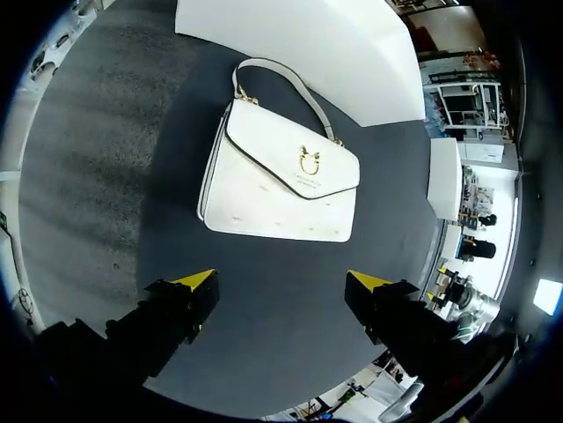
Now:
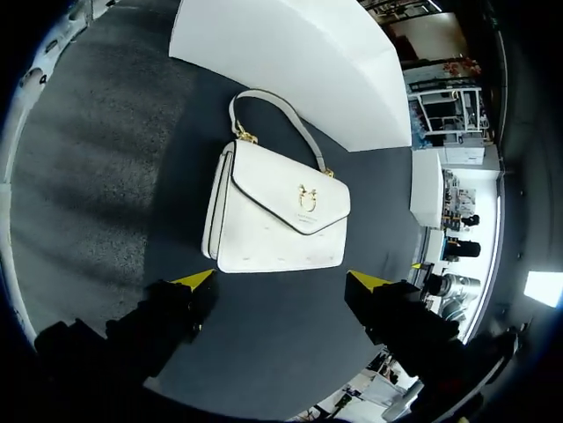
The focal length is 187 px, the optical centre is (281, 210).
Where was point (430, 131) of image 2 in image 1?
[450, 125]
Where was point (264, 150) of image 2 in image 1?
[263, 110]
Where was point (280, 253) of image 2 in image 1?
[277, 217]
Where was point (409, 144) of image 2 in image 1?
[424, 119]
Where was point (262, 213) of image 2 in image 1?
[258, 171]
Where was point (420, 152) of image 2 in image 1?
[439, 139]
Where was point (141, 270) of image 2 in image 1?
[136, 231]
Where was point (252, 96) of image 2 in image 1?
[256, 65]
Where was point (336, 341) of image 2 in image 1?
[341, 330]
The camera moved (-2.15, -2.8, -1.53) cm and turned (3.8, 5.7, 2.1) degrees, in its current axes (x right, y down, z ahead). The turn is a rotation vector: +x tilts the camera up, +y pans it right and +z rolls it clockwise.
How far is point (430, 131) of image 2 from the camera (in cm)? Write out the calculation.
Match in image 1: (450, 125)
Lens distortion: too large to triangulate
Depth by eye ≈ 267.5 cm
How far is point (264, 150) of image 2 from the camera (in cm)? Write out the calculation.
Match in image 1: (263, 110)
Lens distortion: too large to triangulate
Depth by eye ≈ 19.6 cm
